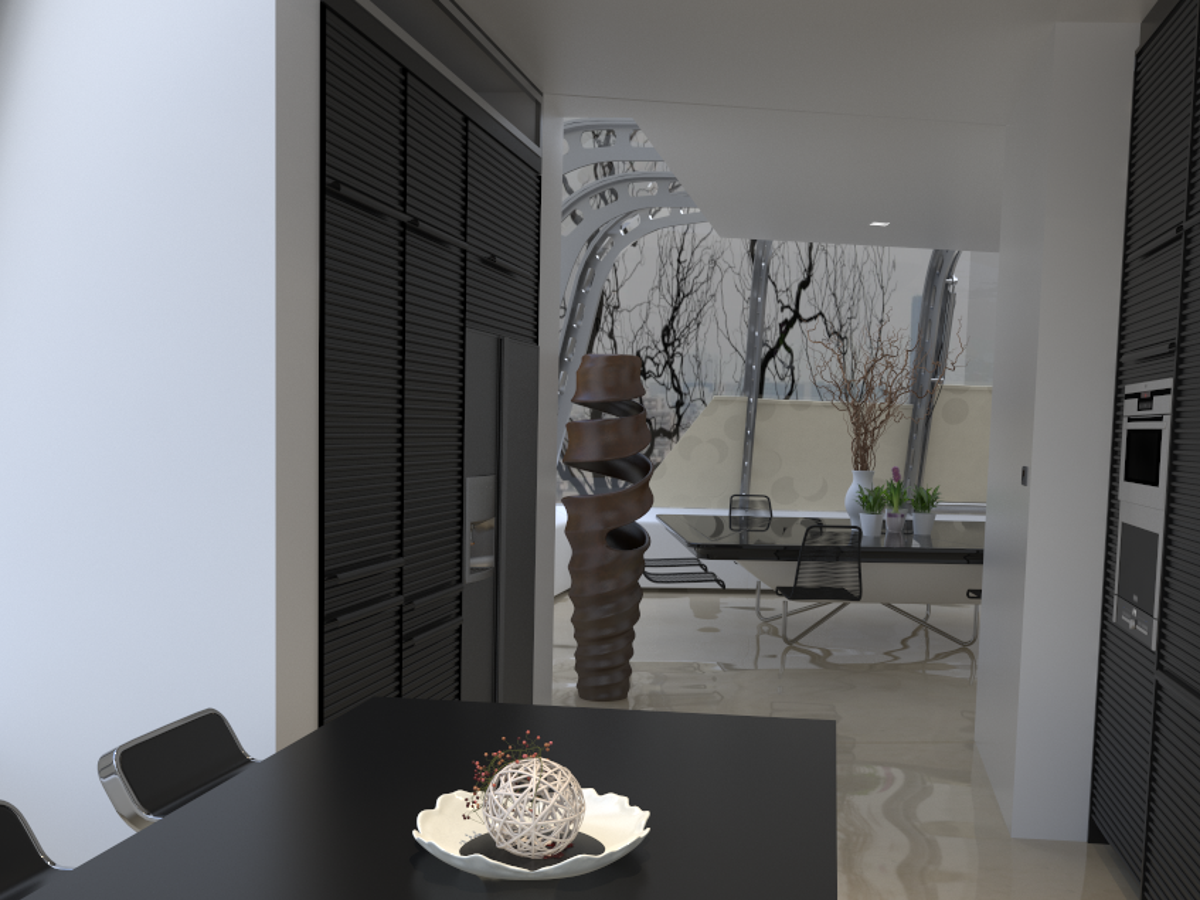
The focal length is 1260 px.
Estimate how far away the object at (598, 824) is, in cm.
179.3
